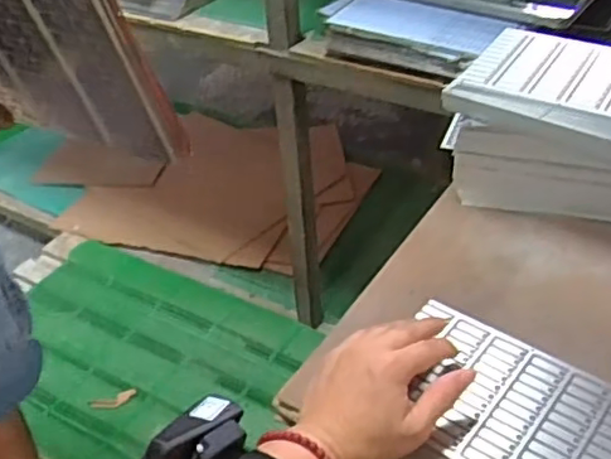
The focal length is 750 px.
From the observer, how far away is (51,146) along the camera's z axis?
2.051 m

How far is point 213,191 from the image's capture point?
197.0cm

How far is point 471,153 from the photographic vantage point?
0.701m

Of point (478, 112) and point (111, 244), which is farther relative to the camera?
point (111, 244)

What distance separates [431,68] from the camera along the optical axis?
1.045m

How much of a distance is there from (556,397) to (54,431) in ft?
3.424

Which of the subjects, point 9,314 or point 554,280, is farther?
point 9,314

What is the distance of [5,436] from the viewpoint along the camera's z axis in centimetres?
108.2

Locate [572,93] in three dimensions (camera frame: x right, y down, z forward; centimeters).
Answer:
(23.3, -11.8, 64.6)

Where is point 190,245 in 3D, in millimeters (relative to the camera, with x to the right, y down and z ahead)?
(-268, 37, 1768)

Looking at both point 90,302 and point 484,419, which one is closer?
point 484,419

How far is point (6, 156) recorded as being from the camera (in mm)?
2103

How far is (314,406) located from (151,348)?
3.357 feet

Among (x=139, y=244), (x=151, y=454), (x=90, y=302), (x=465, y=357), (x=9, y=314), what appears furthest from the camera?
(x=139, y=244)

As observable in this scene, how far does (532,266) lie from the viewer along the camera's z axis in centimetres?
64.5

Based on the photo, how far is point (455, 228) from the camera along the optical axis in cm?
69.9

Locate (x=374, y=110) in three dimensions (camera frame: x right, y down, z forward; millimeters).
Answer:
(220, -378, 2378)

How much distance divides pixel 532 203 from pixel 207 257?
1.121 meters

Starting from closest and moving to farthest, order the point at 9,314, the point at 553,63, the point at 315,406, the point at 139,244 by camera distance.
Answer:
the point at 315,406, the point at 553,63, the point at 9,314, the point at 139,244

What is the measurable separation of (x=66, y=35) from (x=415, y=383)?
429 mm

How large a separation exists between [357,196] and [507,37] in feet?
3.794

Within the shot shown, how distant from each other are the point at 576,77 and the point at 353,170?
1.271m

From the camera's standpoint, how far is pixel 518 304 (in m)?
0.635
